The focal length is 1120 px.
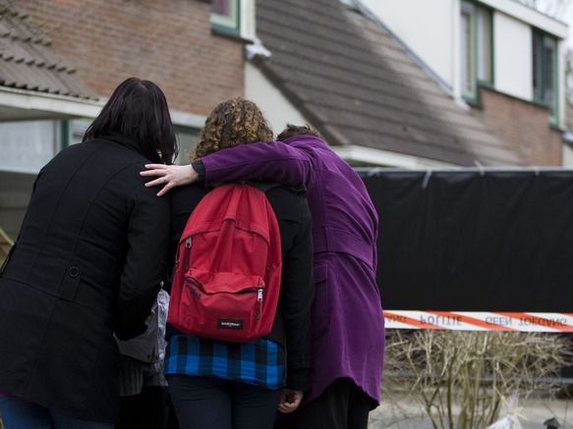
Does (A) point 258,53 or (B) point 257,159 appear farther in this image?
(A) point 258,53

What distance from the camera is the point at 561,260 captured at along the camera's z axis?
10.9m

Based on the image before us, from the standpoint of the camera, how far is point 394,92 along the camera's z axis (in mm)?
17666

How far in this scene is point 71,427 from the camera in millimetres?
3881

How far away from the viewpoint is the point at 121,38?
12.3 metres

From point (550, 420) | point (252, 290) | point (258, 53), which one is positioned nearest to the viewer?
point (252, 290)

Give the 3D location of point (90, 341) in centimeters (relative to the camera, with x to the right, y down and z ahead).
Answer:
(-67, 44, 386)

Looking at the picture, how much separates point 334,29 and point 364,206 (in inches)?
546

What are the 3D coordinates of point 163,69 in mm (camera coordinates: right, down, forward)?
(-1408, -1667, 12812)

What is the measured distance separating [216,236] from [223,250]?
2.2 inches

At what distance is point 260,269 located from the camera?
387 cm

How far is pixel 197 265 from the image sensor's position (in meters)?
3.84

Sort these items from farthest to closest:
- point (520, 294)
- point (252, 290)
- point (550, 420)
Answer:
point (520, 294)
point (550, 420)
point (252, 290)

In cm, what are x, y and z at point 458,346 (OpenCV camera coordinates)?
(115, 88, 746)

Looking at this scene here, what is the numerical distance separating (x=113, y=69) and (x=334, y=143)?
3.48 metres

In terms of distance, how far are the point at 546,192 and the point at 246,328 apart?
25.2 ft

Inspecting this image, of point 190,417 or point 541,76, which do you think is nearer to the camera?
point 190,417

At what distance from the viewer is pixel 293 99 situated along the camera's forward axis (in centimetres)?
1464

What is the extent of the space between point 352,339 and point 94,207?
3.62 ft

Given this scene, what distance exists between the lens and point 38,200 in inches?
156

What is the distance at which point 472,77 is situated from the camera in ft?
65.8

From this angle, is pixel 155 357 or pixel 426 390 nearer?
pixel 155 357

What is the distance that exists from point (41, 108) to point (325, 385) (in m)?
6.72
